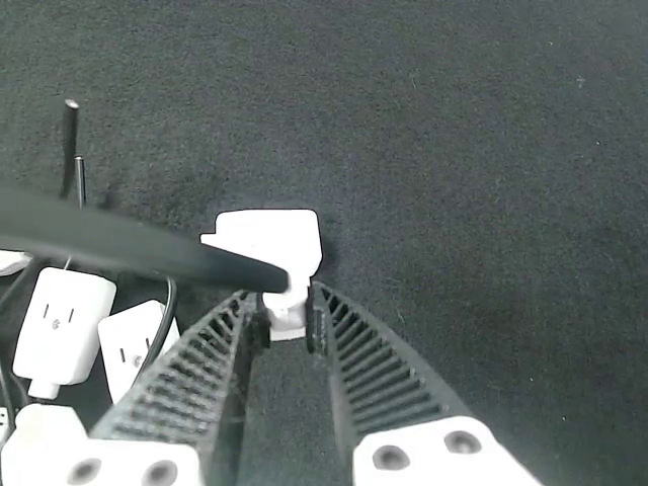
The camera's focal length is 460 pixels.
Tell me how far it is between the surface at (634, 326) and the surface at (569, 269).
My estimate is 1.4 in.
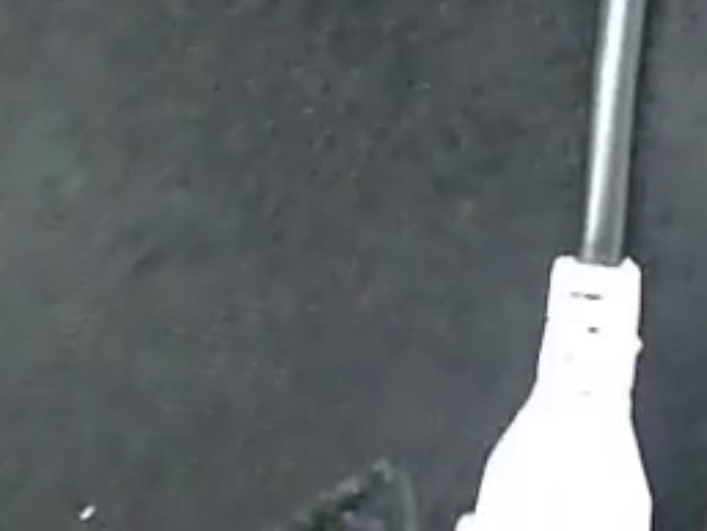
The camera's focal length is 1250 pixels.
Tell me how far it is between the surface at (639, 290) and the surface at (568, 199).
My estimate is 0.5 in.
